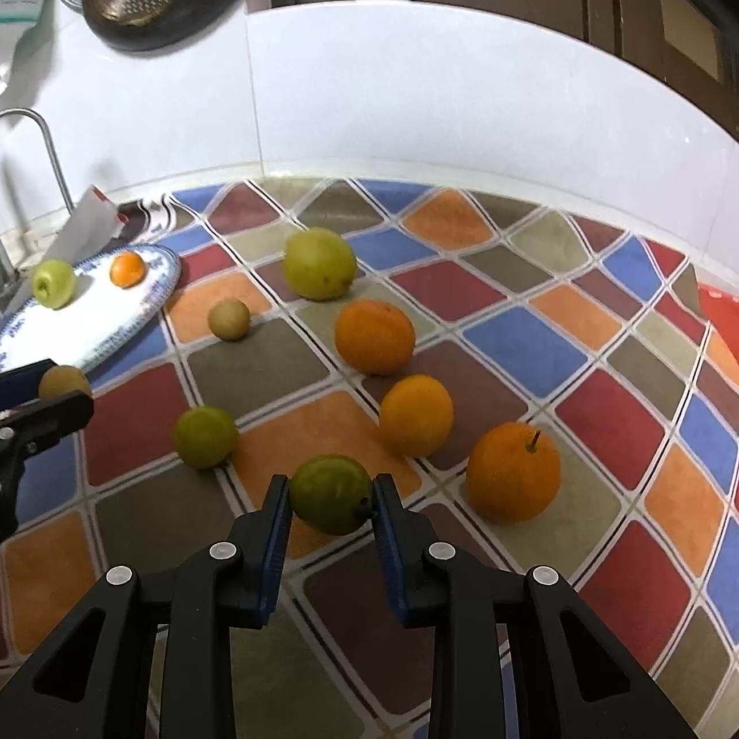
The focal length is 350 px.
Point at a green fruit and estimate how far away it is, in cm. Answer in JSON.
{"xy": [321, 265], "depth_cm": 21.0}
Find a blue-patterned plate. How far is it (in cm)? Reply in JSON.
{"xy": [80, 335], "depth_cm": 23.4}
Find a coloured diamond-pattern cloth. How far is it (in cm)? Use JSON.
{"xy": [562, 322], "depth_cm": 21.7}
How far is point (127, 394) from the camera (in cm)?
19.0
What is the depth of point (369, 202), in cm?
31.2
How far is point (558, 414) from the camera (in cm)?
16.6
